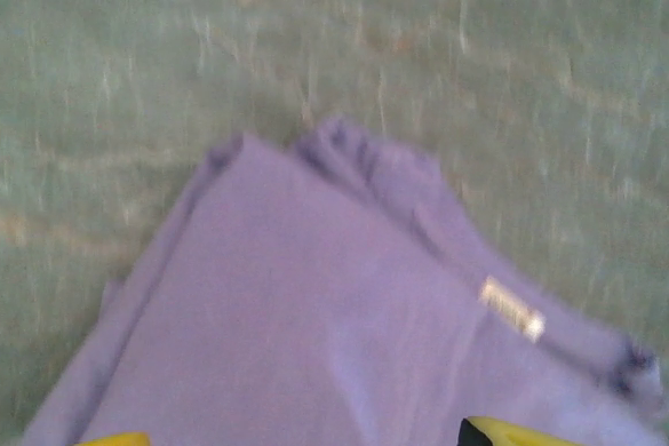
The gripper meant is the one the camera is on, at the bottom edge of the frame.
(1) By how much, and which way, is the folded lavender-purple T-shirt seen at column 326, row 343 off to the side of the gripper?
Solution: 0.4 inches right
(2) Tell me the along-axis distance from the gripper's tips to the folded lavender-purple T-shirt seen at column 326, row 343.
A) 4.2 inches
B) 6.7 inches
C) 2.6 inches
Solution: A) 4.2 inches
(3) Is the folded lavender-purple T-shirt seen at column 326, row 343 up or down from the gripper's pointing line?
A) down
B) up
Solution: A) down
